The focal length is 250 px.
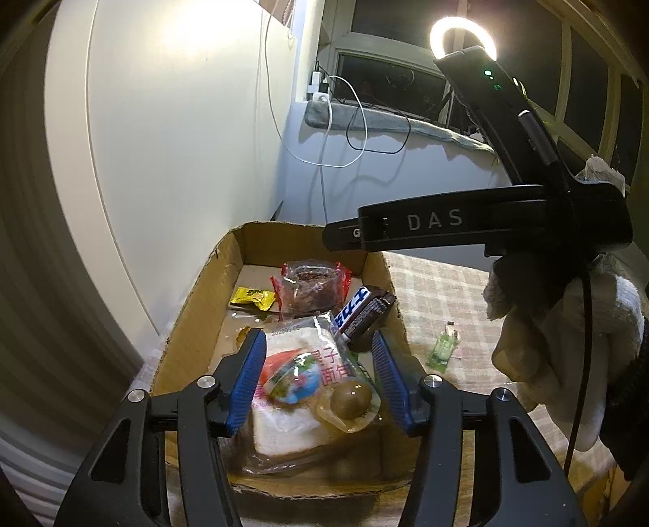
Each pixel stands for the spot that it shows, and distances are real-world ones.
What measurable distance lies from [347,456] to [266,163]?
0.555m

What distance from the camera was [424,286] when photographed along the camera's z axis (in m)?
0.324

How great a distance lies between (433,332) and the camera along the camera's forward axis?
0.863 feet

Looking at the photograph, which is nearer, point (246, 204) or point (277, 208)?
point (246, 204)

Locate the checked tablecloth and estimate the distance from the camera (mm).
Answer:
[446,284], 335 mm

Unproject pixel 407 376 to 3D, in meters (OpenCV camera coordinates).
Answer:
(0.032, 0.040, 0.082)

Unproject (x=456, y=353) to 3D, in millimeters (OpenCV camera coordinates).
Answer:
(155, 96, 241)

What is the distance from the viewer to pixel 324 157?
0.683m

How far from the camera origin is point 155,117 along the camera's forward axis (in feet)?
0.519

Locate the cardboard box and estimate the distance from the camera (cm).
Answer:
[227,260], 26.4 cm

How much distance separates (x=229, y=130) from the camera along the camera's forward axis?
12.37 inches

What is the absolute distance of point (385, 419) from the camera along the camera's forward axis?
0.548 ft

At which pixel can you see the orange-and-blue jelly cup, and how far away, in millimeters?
(290, 379), 148 millimeters

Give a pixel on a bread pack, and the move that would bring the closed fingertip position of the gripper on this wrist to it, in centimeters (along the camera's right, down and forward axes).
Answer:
(284, 426), offset (-2.3, 6.7, 0.7)

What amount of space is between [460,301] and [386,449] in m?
0.234

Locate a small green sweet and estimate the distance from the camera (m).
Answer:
[444,349], 0.240 m

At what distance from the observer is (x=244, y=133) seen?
367mm

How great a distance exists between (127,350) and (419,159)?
77.9cm

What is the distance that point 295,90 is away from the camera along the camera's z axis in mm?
567

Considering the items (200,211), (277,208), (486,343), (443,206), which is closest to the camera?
(443,206)

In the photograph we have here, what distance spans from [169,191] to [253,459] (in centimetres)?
25.3

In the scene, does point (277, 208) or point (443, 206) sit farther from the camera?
point (277, 208)
